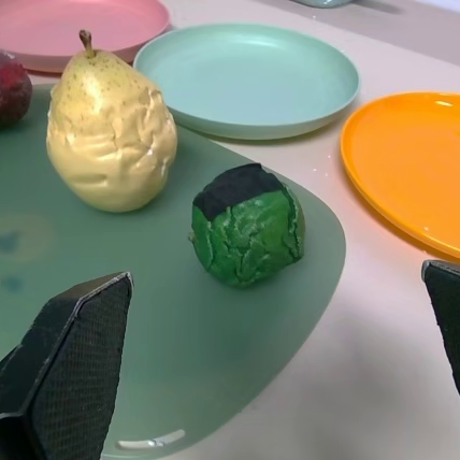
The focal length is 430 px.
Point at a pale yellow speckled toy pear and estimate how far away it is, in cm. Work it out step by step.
Position in the image: (111, 134)
Opposite edges: (65, 182), (146, 78)
Span in the image = √((146 − 65)² + (182 − 78)²) = 132 px
Actual span ≈ 6.9 cm
Depth = focal length × actual span ÷ span in the image = 430 × 6.9 ÷ 132 = 22.5 cm
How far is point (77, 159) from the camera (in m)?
0.211
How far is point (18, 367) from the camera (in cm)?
6.1
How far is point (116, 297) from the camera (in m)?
0.091
